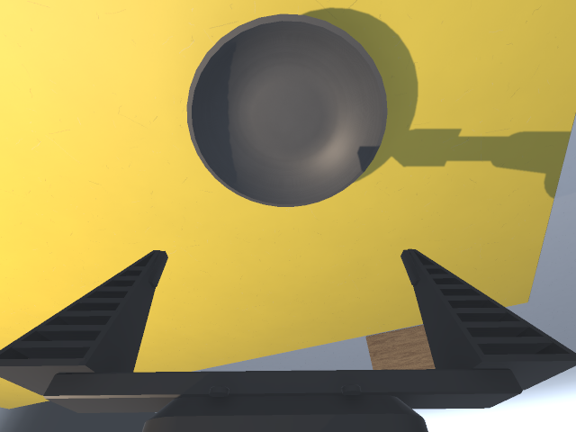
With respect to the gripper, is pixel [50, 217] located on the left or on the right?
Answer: Left
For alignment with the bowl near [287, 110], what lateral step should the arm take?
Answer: 0.2 cm to the right
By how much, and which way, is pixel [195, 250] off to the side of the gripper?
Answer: 10.7 cm to the left
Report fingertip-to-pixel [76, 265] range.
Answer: 34.6 cm
